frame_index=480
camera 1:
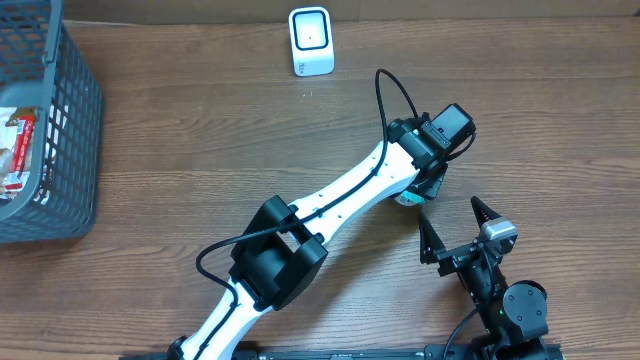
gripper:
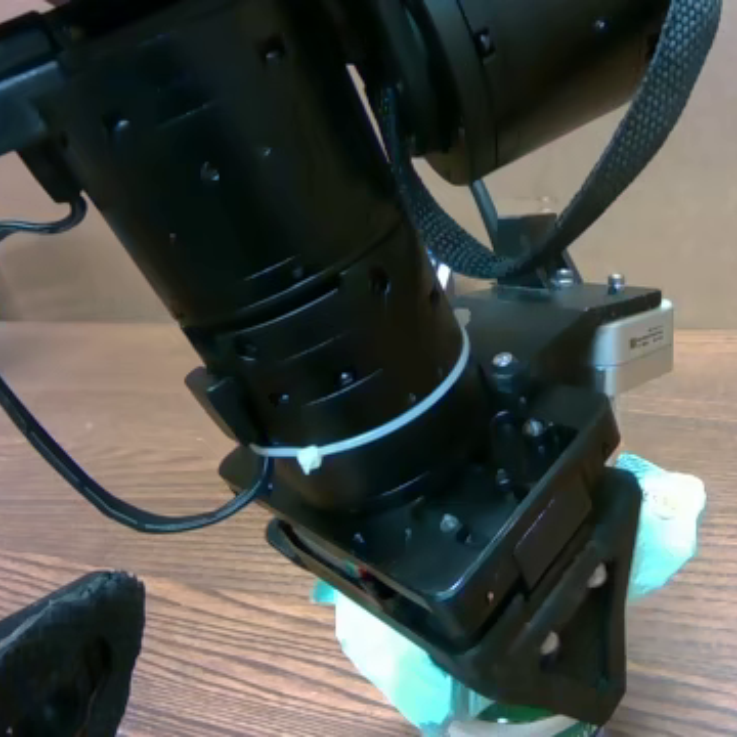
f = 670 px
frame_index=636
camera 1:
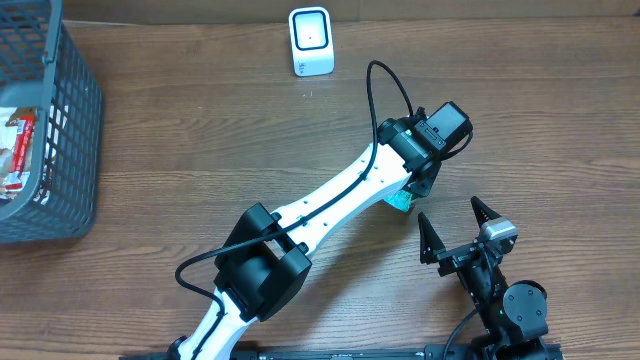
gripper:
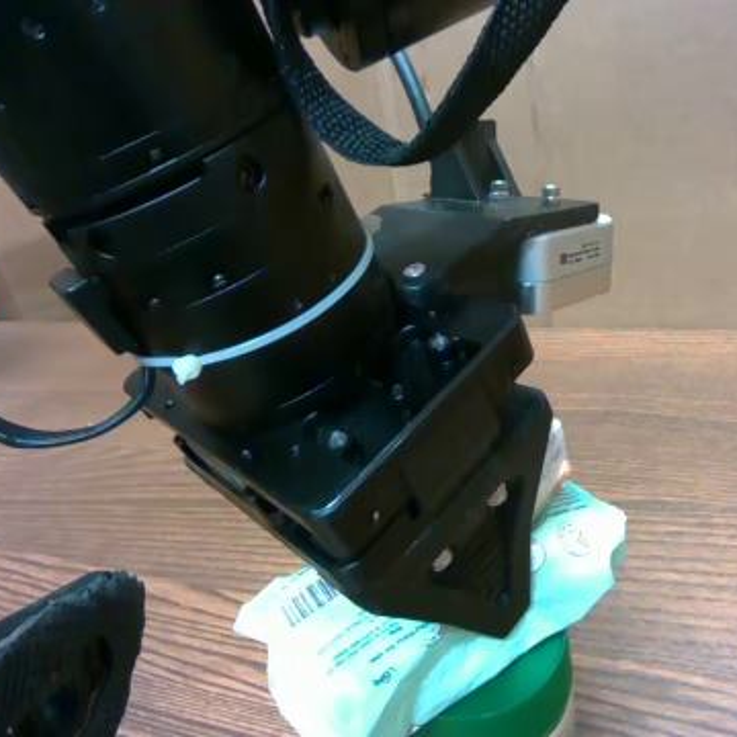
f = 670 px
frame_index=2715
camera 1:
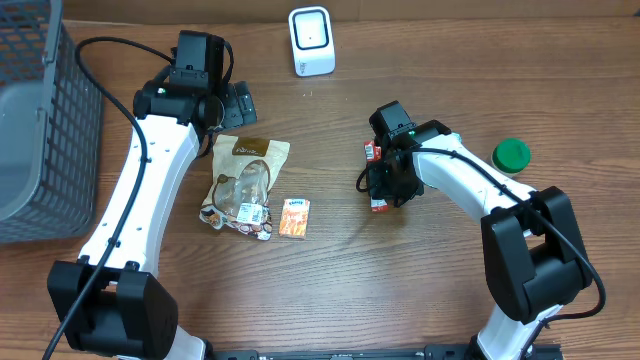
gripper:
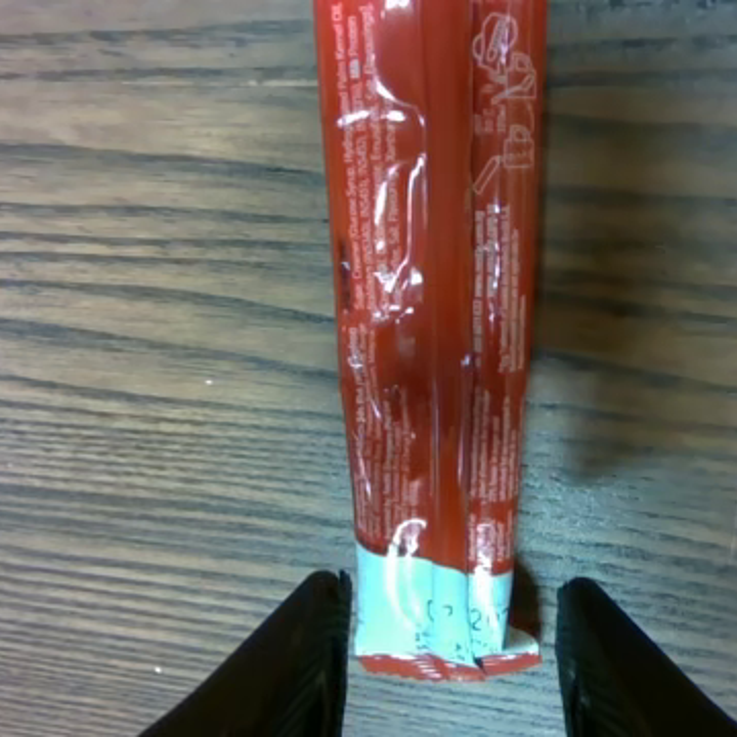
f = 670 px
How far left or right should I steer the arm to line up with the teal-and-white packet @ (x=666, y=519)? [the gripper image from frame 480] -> 6.3 cm right or so.
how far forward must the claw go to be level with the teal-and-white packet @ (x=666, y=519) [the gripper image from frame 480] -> Looks like 9.4 cm.
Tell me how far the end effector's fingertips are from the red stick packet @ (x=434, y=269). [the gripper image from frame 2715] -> Close to 4.8 cm.
